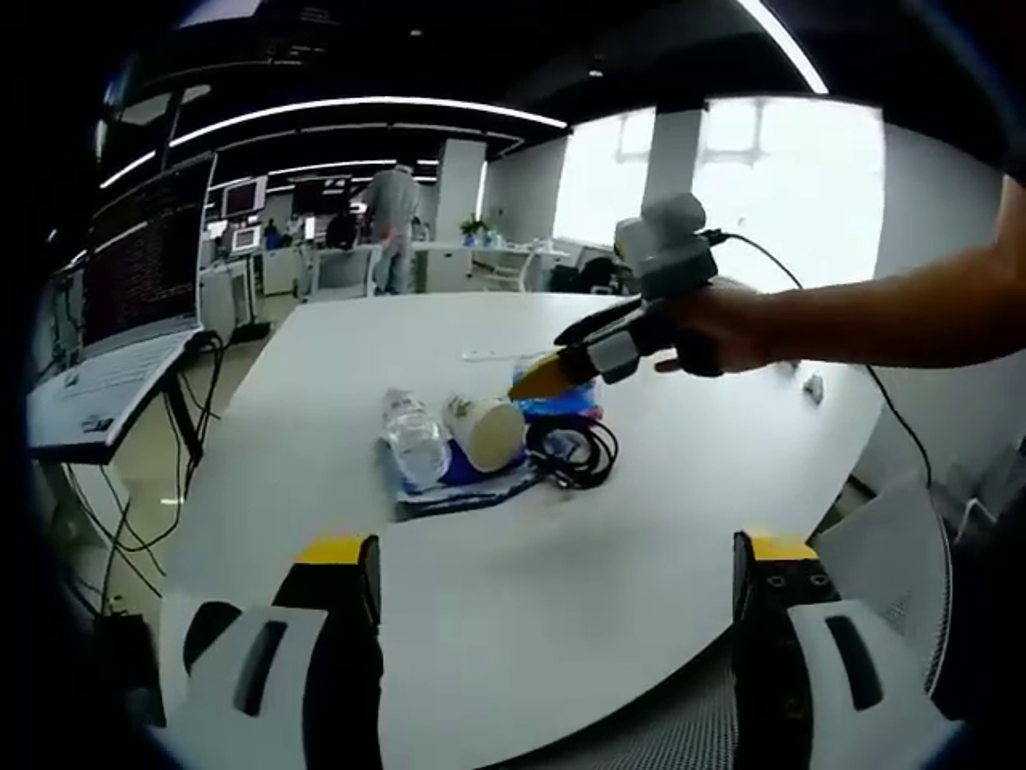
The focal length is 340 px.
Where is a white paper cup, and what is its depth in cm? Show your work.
Location: (486, 425)
Edges: (469, 398), (511, 459)
Size in the image = √((511 − 469)² + (459 − 398)²) = 74 px
Physical size ≈ 7.7 cm
Depth = focal length × physical size / size in the image = 340 × 7.7 / 74 = 35.4 cm
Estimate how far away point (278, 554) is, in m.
0.20
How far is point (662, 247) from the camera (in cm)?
21.5
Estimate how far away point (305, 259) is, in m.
1.78
